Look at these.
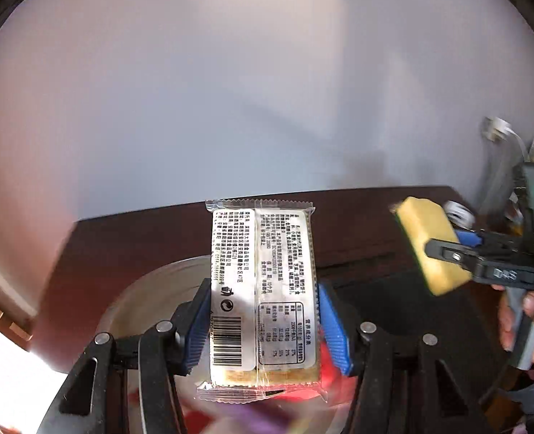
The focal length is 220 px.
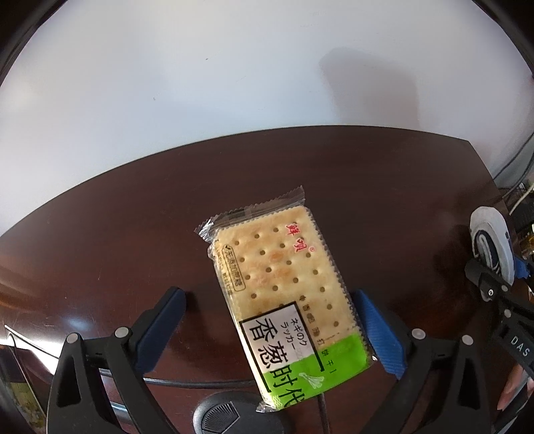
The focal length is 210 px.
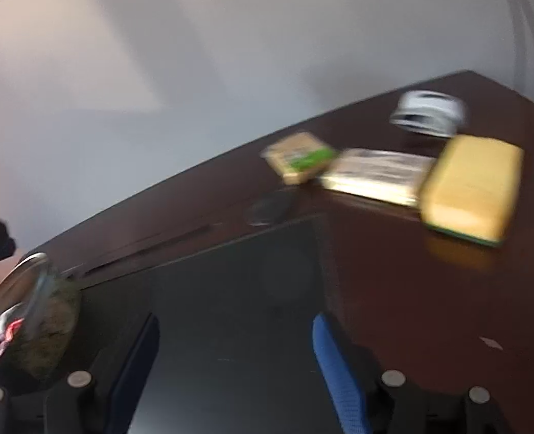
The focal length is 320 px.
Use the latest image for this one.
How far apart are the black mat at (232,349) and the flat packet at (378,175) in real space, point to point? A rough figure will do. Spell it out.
nineteen centimetres

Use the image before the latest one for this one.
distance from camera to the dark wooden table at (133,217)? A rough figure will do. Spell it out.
seventeen centimetres

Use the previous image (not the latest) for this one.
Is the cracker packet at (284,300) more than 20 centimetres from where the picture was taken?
no

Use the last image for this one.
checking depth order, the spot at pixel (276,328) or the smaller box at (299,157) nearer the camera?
the spot at pixel (276,328)

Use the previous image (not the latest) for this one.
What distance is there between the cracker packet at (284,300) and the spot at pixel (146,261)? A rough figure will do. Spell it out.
thirteen centimetres

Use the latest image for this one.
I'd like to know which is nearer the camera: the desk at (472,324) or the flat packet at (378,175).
the desk

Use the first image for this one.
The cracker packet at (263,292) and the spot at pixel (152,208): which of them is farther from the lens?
the spot at pixel (152,208)

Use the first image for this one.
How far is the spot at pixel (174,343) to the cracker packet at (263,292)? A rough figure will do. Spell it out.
five centimetres

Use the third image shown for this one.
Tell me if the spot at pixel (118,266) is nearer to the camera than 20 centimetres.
no

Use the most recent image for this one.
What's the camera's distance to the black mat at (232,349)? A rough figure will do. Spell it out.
twenty-one centimetres

